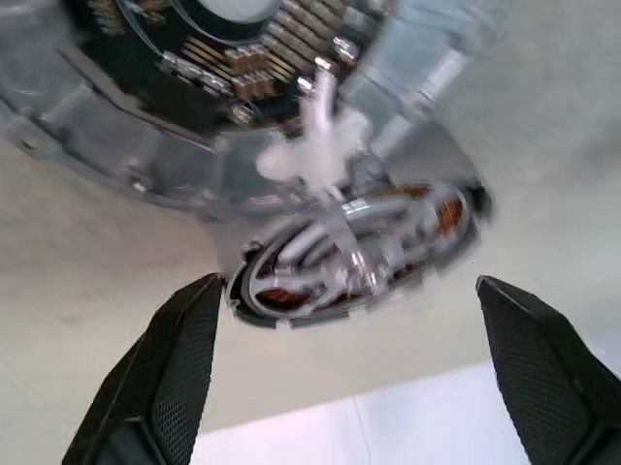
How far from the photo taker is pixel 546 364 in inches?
2.84

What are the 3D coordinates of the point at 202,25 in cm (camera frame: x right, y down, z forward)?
(-2.2, -4.4, 8.2)

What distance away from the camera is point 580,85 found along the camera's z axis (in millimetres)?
150

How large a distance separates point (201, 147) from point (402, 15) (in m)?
0.053

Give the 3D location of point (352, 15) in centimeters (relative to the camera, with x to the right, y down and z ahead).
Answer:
(1.0, -4.5, 8.0)

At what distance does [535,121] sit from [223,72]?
0.446 ft

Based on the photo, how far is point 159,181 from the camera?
9.3 cm

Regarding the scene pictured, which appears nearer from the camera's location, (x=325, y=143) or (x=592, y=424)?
(x=592, y=424)

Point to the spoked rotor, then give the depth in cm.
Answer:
(335, 246), 12.1 cm

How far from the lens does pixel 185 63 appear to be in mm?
84

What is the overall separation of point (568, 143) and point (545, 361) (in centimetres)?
14.7

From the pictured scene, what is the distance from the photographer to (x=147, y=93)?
0.083 m

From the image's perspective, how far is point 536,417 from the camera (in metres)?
0.074

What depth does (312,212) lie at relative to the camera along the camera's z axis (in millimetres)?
104

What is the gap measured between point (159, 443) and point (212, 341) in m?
0.034

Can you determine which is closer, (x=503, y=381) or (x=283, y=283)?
(x=503, y=381)

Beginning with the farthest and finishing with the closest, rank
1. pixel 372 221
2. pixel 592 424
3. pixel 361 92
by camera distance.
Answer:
pixel 372 221, pixel 361 92, pixel 592 424

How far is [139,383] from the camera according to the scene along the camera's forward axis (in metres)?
0.064
